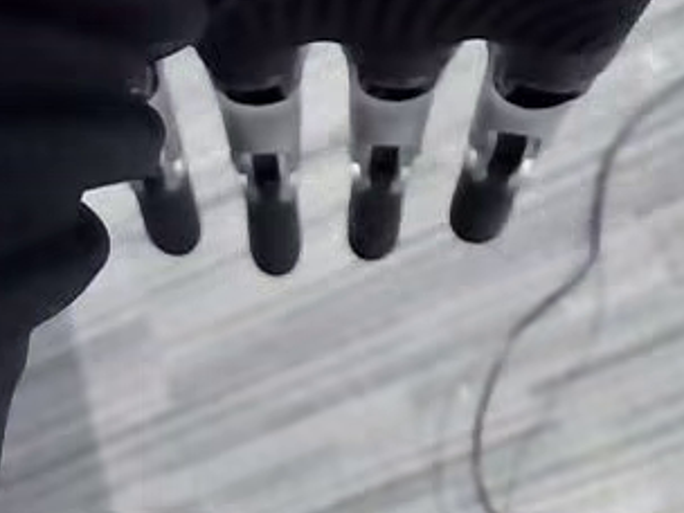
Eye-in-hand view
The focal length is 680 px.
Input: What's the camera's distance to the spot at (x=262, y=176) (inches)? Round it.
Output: 5 in
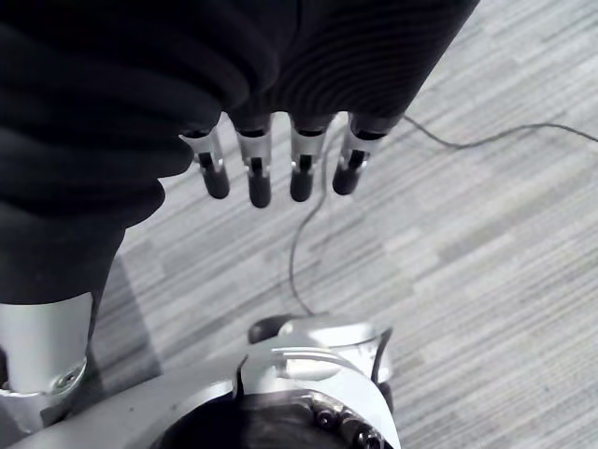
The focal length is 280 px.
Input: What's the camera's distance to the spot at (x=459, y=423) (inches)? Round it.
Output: 19 in
